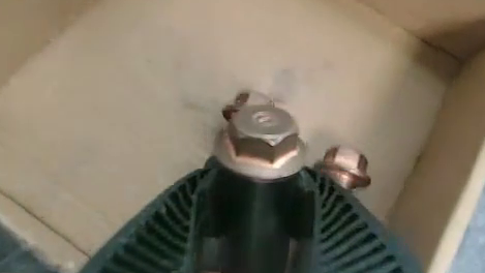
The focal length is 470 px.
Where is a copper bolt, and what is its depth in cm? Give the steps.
Location: (345, 163)
Endpoints: (324, 156), (370, 179)
Size in the image = √((370 − 324)² + (179 − 156)²) = 51 px
True size ≈ 1.8 cm
Distance from the camera = focal length × true size / size in the image = 470 × 1.8 / 51 = 16.6 cm
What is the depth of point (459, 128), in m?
0.166
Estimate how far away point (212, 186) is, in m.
0.110
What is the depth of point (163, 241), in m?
0.091
